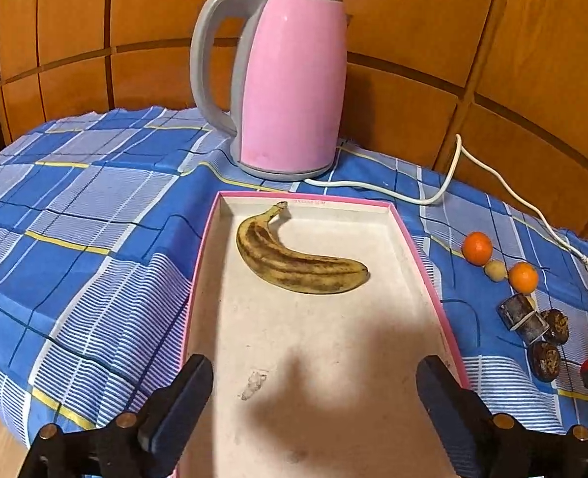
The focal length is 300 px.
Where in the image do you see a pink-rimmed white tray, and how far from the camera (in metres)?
[212,246], 0.261 metres

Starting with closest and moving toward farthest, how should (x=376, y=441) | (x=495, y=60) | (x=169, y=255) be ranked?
1. (x=376, y=441)
2. (x=169, y=255)
3. (x=495, y=60)

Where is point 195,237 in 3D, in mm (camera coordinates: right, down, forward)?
(-92, -3, 272)

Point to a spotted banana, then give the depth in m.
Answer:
[299, 264], 0.235 m

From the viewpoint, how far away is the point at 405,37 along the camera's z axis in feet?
1.235

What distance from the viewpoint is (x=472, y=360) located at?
20.0cm

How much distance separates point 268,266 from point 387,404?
13.6cm

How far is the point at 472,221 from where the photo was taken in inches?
15.04

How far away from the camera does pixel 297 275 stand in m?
0.231

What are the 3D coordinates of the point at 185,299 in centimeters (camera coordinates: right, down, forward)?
(-8.7, 4.6, 22.7)

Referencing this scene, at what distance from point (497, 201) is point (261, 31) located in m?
0.448

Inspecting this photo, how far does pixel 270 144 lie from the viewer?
1.133 ft

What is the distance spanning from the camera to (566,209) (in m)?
0.424

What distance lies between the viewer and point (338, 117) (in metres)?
0.363

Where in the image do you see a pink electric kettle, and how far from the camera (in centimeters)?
(283, 79), 29.7 centimeters

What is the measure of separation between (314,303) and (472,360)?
0.462ft

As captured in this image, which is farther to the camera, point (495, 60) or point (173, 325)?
point (495, 60)

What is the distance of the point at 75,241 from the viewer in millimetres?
271

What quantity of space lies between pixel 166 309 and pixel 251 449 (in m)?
0.117

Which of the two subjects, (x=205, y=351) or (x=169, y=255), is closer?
(x=205, y=351)
